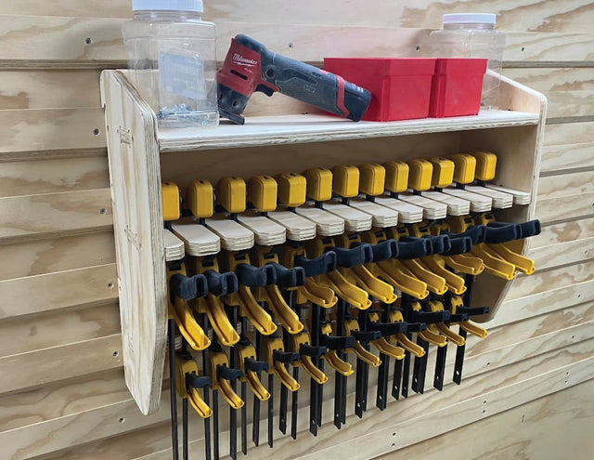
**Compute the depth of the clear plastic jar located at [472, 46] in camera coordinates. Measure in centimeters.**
170.5 centimeters

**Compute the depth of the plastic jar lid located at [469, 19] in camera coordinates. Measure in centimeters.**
159.6 centimeters

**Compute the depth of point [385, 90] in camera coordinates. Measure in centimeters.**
144.5 centimeters

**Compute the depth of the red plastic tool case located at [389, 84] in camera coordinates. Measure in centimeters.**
144.1 centimeters

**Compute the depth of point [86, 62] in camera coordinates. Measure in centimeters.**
139.0 centimeters

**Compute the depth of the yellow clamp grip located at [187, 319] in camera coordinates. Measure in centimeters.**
136.4 centimeters

